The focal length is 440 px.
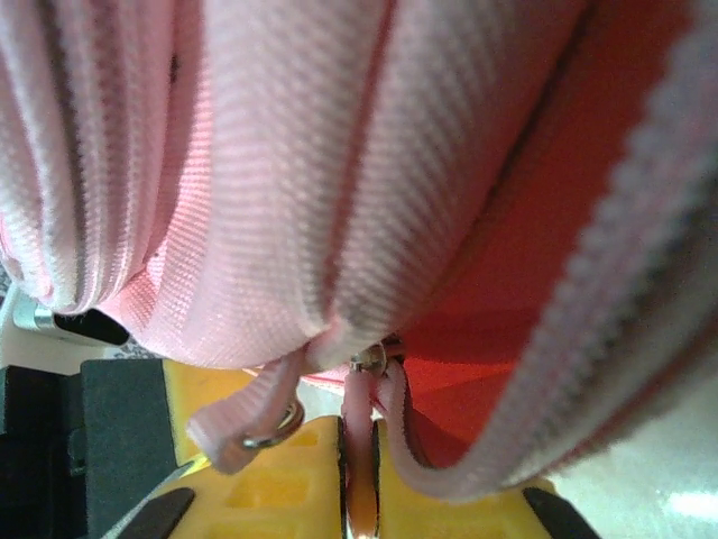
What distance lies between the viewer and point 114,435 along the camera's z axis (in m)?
0.14

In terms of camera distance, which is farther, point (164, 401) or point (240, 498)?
point (164, 401)

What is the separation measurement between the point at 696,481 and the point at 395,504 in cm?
6.7

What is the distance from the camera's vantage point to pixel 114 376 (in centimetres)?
14.8

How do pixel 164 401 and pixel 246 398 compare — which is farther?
pixel 164 401

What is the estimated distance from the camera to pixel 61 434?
0.496ft

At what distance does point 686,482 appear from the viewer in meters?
0.09

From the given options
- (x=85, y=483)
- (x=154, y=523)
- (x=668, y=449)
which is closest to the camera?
(x=154, y=523)

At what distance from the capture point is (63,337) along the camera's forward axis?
0.19m

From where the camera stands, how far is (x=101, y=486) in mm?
133

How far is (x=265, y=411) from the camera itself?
0.07 metres

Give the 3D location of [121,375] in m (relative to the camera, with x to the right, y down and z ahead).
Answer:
(-0.080, 0.034, 0.147)

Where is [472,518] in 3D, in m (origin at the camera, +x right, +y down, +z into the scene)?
(0.015, 0.032, 0.057)

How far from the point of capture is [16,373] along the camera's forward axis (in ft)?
0.49

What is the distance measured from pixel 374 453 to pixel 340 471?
0.01 metres

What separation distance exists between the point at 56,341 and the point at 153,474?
9.4cm
